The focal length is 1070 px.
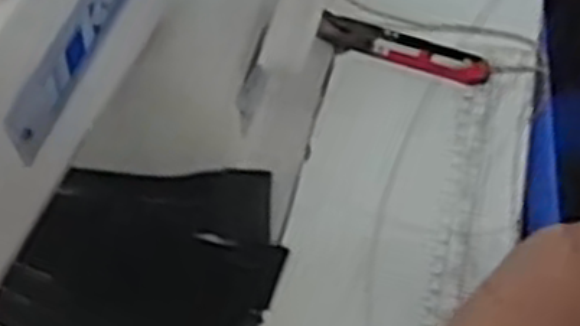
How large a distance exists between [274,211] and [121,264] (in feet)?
0.262

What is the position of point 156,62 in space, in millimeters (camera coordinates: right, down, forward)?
(-65, -49, 523)

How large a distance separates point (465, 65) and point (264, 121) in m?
0.120

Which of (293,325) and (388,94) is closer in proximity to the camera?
(293,325)

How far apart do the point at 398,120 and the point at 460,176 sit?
0.052m

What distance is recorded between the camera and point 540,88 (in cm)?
59.9

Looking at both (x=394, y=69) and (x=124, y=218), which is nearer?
(x=124, y=218)

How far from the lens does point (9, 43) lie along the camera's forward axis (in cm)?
32.9

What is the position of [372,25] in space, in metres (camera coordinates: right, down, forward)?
(0.049, -0.081, 0.629)

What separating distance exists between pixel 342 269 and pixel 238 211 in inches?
2.41

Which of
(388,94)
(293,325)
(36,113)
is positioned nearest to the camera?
(36,113)

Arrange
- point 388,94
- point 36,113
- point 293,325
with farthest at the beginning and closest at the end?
point 388,94 > point 293,325 > point 36,113

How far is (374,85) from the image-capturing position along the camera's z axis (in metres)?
0.607

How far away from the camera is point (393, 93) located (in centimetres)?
60.3

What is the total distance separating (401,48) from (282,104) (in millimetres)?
79

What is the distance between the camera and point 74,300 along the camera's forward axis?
516mm

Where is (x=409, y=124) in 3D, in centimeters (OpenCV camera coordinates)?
(6.5, -2.1, 58.3)

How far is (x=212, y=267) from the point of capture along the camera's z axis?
1.744 ft

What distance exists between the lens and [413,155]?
567 millimetres

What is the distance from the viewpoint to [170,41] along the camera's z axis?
1.724ft

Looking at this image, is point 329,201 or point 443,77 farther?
point 443,77

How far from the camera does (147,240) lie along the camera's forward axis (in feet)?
1.755

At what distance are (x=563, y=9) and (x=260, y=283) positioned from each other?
48.4 centimetres
